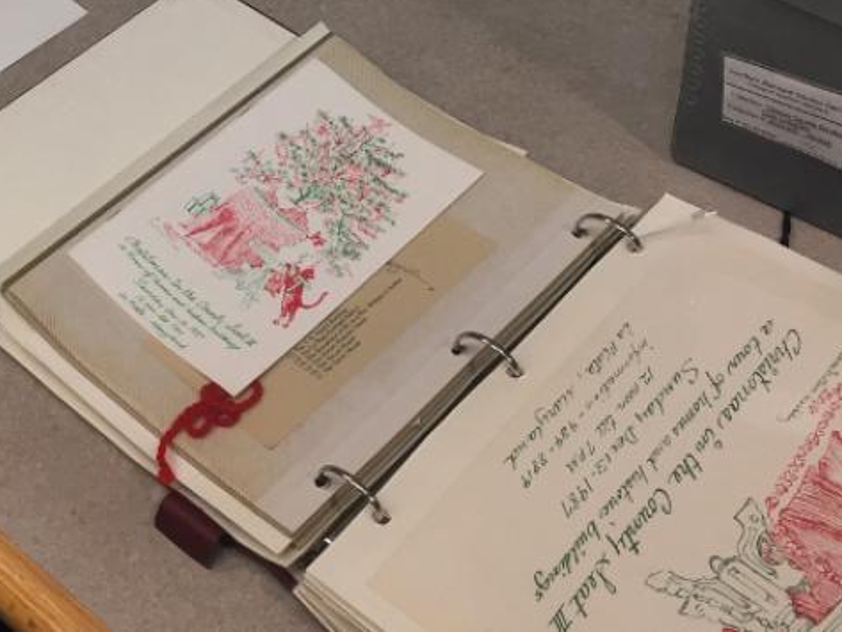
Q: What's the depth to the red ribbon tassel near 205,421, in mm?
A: 1147 millimeters
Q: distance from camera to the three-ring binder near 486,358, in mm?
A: 1169 millimeters
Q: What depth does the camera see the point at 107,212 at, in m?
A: 1.252 meters
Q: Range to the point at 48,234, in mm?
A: 1244 millimeters
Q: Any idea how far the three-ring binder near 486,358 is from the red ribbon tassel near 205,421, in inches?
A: 6.6 inches
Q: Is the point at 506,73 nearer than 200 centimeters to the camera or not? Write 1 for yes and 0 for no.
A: 1
